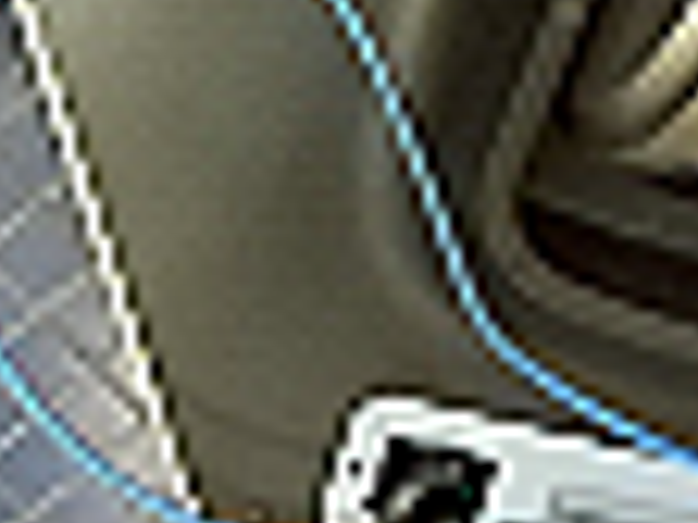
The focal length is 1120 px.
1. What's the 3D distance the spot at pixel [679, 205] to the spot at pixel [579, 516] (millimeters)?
119 mm.
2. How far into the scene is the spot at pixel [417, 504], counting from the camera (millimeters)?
364 mm.
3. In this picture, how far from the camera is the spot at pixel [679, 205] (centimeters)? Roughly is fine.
40 cm.
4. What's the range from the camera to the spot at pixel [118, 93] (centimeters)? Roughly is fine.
32 cm.
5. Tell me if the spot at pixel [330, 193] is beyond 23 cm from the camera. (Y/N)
Y.
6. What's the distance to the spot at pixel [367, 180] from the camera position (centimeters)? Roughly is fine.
34 cm.
